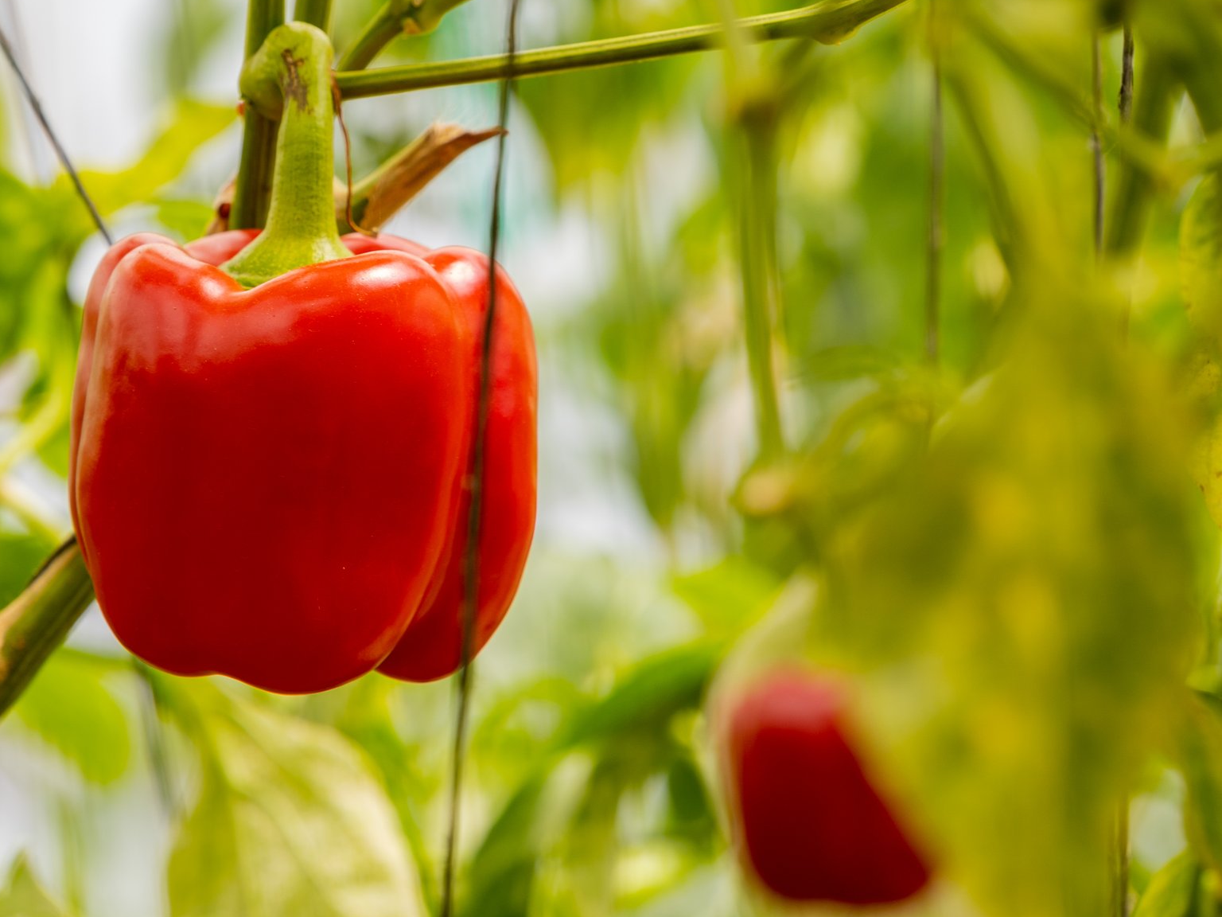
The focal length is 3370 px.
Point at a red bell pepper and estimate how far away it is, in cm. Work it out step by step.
Location: (297, 435)
Edge pixels: (292, 25), (297, 691)
Size in pixels = sqrt((297 - 292)^2 + (691 - 25)^2) = 666 px
Actual size: about 12.3 cm
Distance = focal length * actual size / size in pixels = 3370 * 12.3 / 666 = 62.2 cm
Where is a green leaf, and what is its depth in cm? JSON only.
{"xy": [302, 887], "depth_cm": 76.6}
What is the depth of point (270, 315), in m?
0.619
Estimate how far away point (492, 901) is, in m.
0.931
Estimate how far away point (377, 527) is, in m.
0.623
